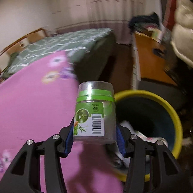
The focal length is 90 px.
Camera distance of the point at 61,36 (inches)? 66.9 inches
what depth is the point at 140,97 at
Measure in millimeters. 238 millimeters
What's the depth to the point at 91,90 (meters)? 0.100 meters
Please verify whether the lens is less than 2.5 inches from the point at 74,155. no
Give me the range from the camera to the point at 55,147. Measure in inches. 2.4 inches
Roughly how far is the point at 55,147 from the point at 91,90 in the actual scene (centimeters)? 6.8 centimeters
